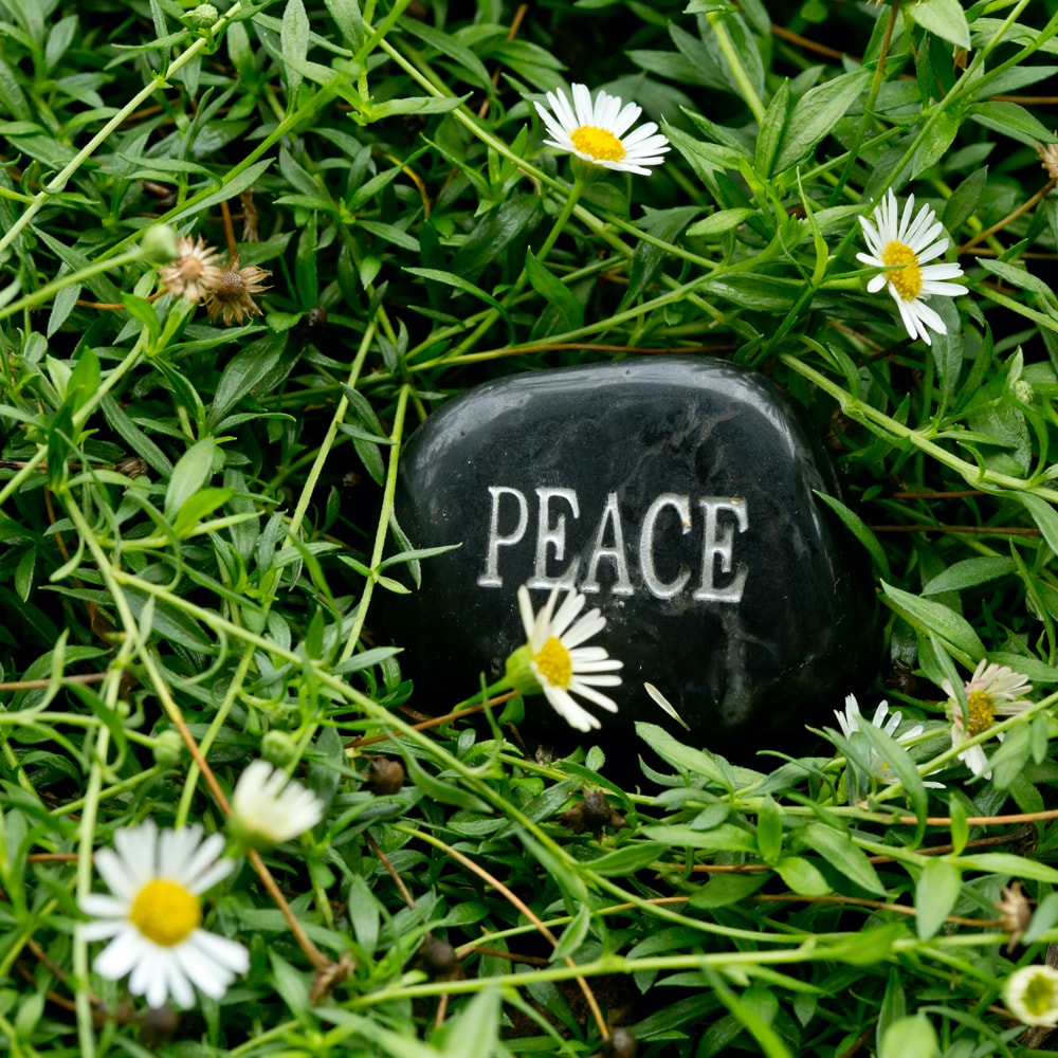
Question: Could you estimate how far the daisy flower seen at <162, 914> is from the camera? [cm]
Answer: About 25.8 cm

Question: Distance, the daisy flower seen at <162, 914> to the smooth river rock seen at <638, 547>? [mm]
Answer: About 111 mm

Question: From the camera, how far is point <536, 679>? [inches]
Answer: About 11.2 in

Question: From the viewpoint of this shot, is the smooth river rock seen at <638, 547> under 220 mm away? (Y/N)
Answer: N

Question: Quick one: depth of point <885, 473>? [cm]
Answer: About 36.0 cm

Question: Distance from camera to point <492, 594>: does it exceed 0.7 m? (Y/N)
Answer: N

